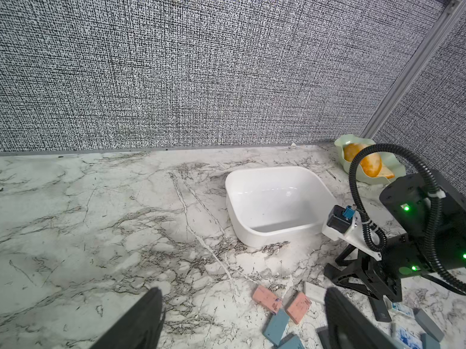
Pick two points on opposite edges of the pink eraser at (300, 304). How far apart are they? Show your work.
Real span ≈ 4.2 cm
Endpoints: (291, 318), (306, 297)
Apparent span = √((306 - 291)² + (318 - 297)²) = 26 px
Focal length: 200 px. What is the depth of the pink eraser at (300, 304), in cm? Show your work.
Distance from the camera = focal length × real span / apparent span = 200 × 4.2 / 26 = 32.3 cm
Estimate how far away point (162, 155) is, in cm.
50.8
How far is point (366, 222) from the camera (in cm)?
28.8
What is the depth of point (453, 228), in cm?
23.0
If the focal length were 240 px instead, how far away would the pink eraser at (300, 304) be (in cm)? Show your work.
Distance from the camera = focal length × real span / apparent span = 240 × 4.2 / 26 = 38.8 cm
